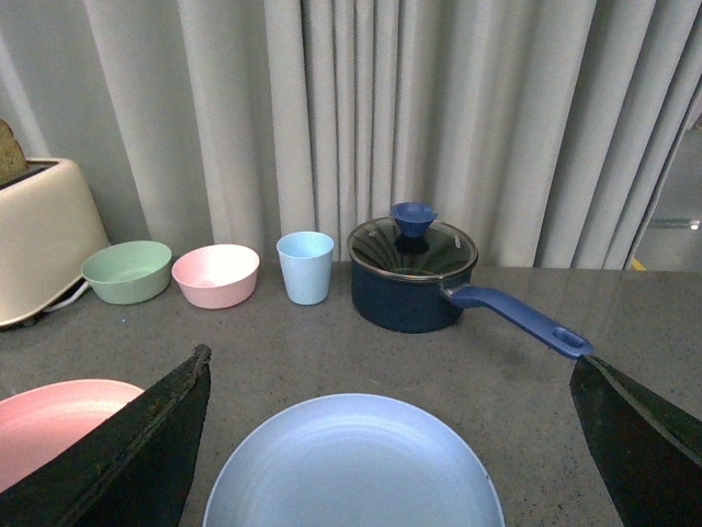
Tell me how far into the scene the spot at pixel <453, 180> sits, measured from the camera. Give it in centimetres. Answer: 65.3 centimetres
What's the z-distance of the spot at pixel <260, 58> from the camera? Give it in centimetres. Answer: 58.4 centimetres
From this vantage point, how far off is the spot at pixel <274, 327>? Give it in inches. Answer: 22.4 inches
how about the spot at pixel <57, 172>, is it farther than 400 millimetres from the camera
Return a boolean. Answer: True
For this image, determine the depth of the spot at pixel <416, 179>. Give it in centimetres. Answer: 66.3 centimetres
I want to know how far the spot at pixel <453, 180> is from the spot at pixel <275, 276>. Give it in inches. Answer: 12.1 inches
